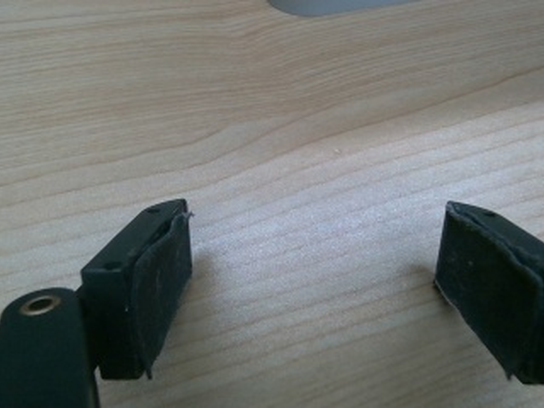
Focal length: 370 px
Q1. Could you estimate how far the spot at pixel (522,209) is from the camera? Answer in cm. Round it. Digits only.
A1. 11

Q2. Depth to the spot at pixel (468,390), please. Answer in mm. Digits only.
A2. 90

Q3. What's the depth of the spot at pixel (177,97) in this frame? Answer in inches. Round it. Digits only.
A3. 6

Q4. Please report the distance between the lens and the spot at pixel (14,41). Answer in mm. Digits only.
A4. 157

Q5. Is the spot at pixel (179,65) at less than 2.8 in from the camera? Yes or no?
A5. no

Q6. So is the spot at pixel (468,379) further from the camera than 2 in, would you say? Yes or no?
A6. yes

